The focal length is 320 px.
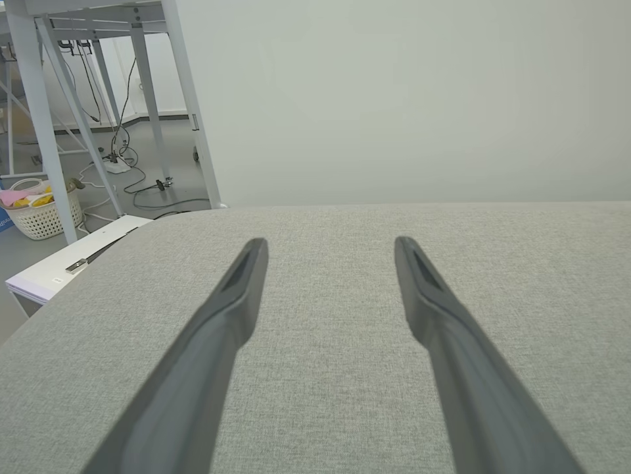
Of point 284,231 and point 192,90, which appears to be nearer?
point 284,231

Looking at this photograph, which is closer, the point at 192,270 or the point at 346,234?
the point at 192,270

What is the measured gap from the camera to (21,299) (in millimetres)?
725

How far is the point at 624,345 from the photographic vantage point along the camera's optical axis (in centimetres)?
23.1

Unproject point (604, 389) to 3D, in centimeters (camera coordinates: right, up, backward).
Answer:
(19.3, -10.2, -20.7)

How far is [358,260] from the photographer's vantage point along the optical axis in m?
0.34

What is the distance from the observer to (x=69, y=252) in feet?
2.57

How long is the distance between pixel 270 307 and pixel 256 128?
1.576 feet

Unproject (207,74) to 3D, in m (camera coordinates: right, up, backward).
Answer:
(-0.214, 0.322, -0.620)

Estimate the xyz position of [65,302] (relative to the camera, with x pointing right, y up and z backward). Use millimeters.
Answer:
(-275, -72, -349)

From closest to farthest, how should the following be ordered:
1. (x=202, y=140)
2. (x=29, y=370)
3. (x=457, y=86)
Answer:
(x=29, y=370)
(x=457, y=86)
(x=202, y=140)

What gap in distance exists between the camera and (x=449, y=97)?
0.58m

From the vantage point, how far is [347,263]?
1.116ft

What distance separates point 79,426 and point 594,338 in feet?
1.25

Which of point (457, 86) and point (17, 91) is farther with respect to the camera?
point (17, 91)

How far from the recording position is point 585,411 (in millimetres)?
198

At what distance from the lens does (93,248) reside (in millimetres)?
792

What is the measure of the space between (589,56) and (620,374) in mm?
567

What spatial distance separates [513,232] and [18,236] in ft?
5.71

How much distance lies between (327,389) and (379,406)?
3.7 cm

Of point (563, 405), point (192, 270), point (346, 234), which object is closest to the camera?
point (563, 405)

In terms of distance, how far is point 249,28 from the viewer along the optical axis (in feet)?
1.85

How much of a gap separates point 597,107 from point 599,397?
59.0cm
